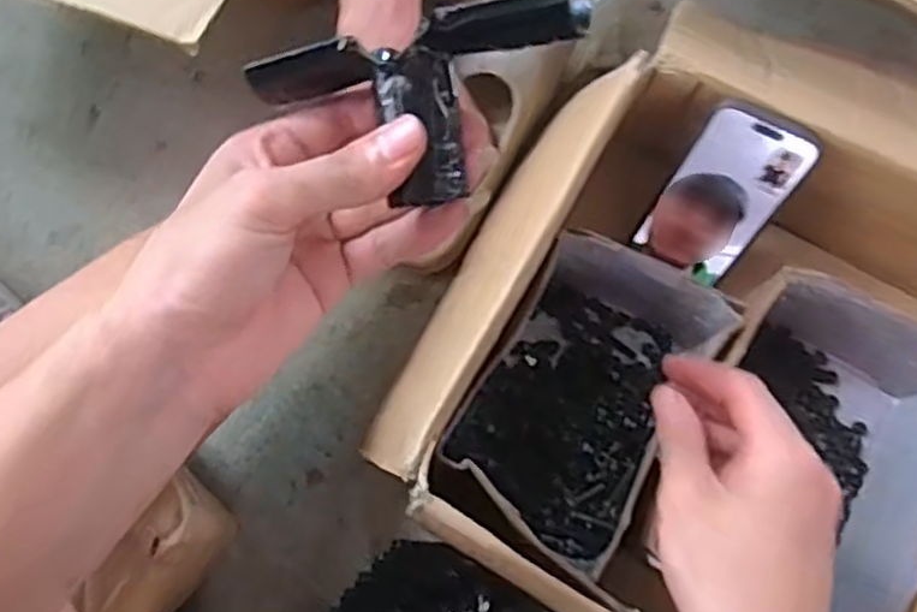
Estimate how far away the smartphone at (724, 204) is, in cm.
55.3
